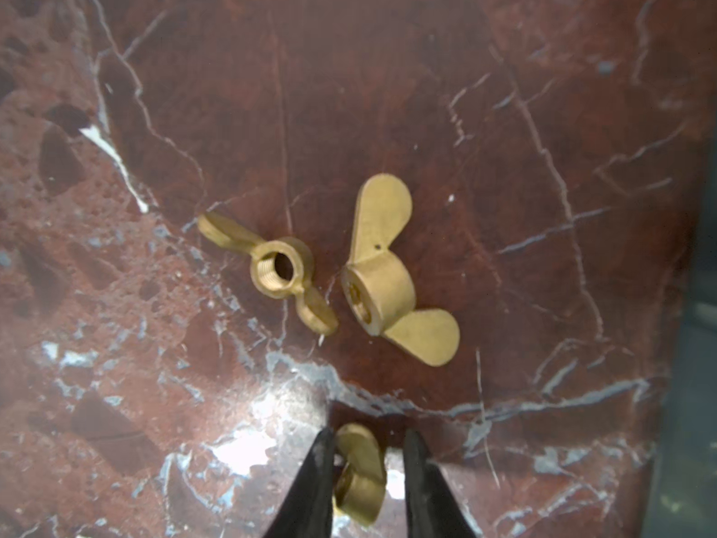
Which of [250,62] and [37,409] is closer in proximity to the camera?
[250,62]

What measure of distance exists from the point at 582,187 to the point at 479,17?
0.047m

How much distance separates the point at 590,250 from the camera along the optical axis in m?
0.080

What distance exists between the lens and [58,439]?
0.367 ft

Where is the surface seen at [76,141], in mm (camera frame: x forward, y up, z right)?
(90, 34, -80)

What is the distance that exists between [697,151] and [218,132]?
121 mm

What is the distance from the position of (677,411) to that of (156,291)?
0.151m

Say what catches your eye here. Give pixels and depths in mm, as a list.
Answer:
- table (81, 325): 102 mm
- brass wing nut (361, 471): 89 mm

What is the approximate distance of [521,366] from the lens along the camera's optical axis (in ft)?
0.289

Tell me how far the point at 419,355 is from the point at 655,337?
0.065m

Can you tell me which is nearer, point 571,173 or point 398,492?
point 571,173

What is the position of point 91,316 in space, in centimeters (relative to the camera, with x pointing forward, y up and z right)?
(10.1, -1.4, -8.5)

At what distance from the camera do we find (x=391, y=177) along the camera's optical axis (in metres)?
0.078

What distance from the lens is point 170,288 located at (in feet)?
0.314

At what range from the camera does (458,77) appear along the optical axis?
76 mm

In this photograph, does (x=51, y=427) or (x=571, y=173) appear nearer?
(x=571, y=173)

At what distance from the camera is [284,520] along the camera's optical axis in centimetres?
6.3

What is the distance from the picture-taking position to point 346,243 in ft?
0.285
